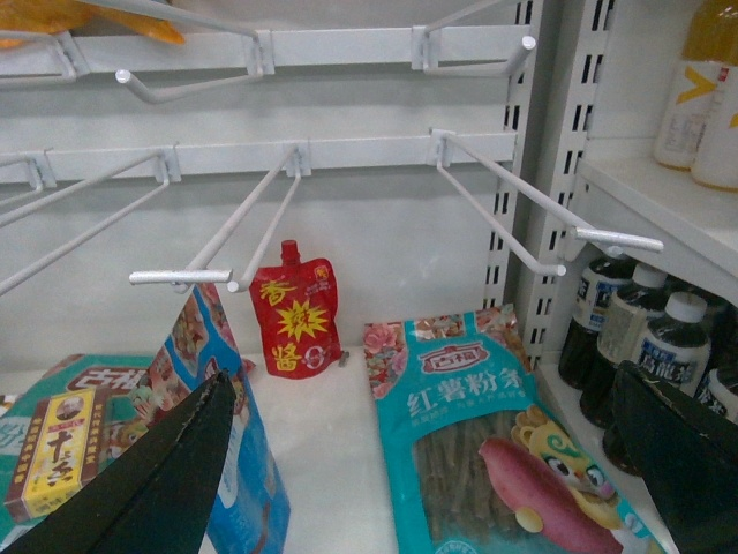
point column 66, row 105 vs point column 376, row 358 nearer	point column 66, row 105
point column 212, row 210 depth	50.8 centimeters
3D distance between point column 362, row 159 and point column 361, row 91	6.5 centimeters
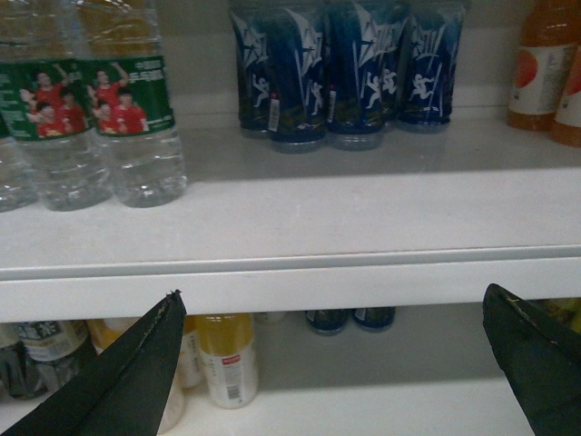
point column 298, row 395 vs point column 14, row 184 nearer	point column 14, row 184
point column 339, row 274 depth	25.0 centimeters
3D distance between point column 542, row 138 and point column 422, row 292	33.3 centimeters
